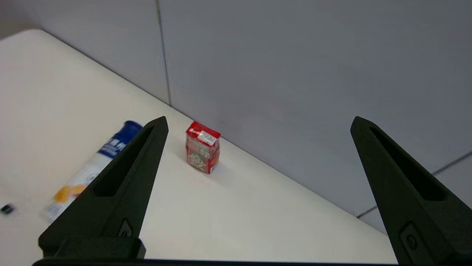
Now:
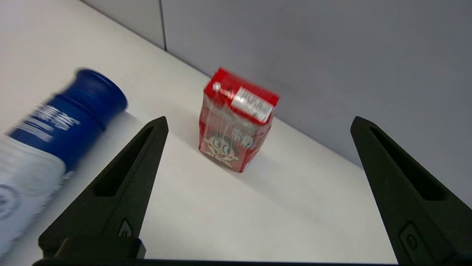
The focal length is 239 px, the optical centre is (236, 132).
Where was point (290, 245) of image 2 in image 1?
[233, 212]
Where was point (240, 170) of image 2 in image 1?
[208, 172]
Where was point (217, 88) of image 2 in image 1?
[191, 130]
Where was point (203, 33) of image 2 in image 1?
[190, 98]
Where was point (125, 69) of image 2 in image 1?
[147, 117]
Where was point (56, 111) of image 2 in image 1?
[118, 141]
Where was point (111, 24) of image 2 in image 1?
[139, 90]
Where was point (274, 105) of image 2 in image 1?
[217, 137]
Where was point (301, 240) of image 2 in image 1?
[239, 210]
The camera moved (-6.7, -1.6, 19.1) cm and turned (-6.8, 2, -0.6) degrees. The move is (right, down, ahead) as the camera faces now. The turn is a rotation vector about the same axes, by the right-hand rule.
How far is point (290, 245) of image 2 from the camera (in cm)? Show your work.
Match in image 1: (233, 212)
Lens distortion: small
Corrected for the turn = (233, 212) rotated by (6.8, -2, 0.6) degrees = (224, 182)
Shift in x = 224 - 290 = -66 px
Pixels from centre = 224 - 236 = -12 px
Depth = (focal length * move right - pixels from centre * move ahead) / shift = (239 * (-6.7) - (-12) * 19.1) / (-66) = (-1601.3 - (-229.2)) / (-66) = -1372.1 / (-66) = 20.8 cm
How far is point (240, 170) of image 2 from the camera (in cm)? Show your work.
Match in image 1: (208, 172)
Lens distortion: small
Corrected for the turn = (208, 172) rotated by (6.8, -2, 0.6) degrees = (200, 143)
Shift in x = 200 - 240 = -40 px
Pixels from centre = 200 - 236 = -36 px
Depth = (focal length * move right - pixels from centre * move ahead) / shift = (239 * (-6.7) - (-36) * 19.1) / (-40) = (-1601.3 - (-687.6)) / (-40) = -913.7 / (-40) = 22.8 cm
